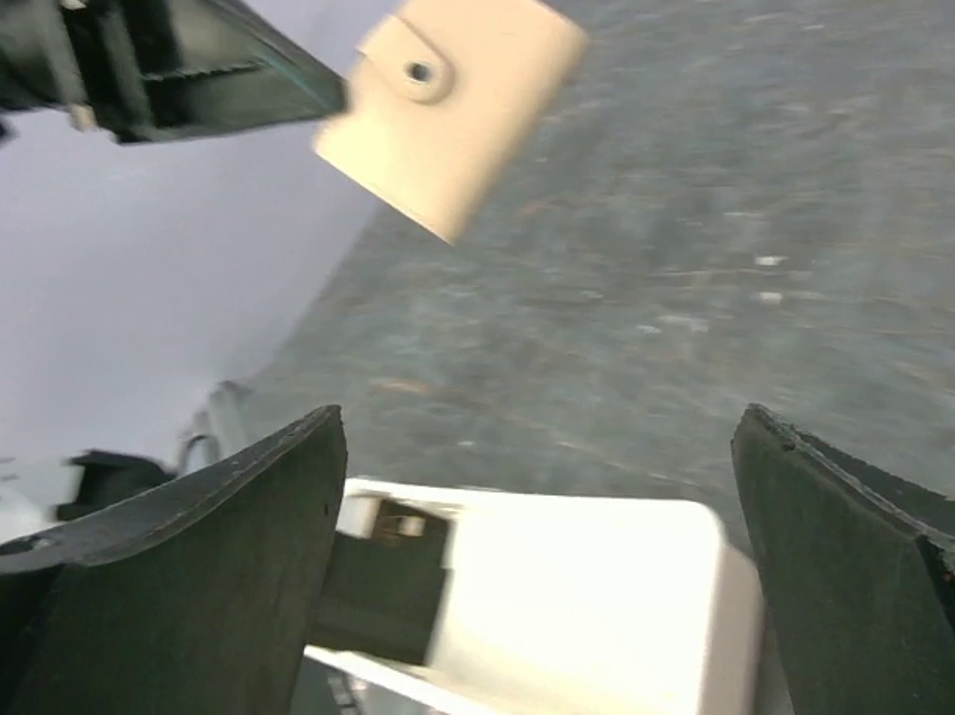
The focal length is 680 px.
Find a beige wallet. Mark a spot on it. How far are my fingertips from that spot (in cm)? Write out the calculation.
Where the fingertips would meet: at (538, 417), depth ≈ 15.0 cm
Beige wallet: at (472, 55), depth ≈ 28.1 cm
Forward = object depth - fingertip depth = 28.1 - 15.0 = 13.1 cm
Right of the fingertips ≈ -2.9 cm
Down from the fingertips ≈ -13.5 cm
Straight-line distance = √(forward² + right² + down²) = √(13.1² + (-2.9)² + (-13.5)²) = 19.0 cm
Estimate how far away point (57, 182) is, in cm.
65.7
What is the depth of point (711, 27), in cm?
50.8
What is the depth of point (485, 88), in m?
0.280
